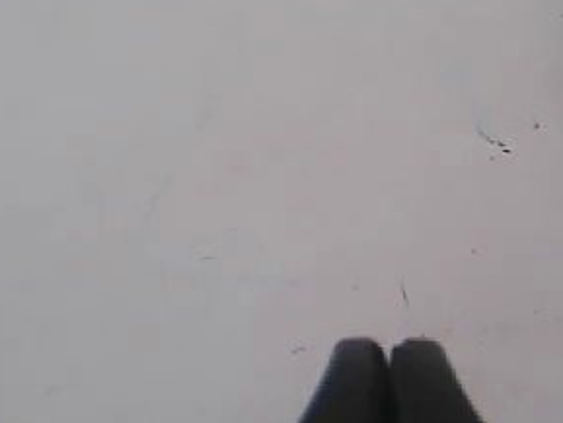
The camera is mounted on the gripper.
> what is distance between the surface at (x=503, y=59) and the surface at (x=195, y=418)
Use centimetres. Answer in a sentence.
From the surface at (x=503, y=59) to the surface at (x=195, y=418) it is 18.3 centimetres.
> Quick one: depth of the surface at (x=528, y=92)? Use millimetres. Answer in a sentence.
The surface at (x=528, y=92) appears at a camera distance of 348 millimetres.
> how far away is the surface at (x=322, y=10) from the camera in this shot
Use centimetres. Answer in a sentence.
The surface at (x=322, y=10) lies at roughly 39.4 centimetres from the camera.
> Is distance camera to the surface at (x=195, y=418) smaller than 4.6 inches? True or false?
False.
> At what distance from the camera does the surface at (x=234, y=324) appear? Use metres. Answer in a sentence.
The surface at (x=234, y=324) is at a depth of 0.290 metres.
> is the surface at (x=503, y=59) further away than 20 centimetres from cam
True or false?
True.
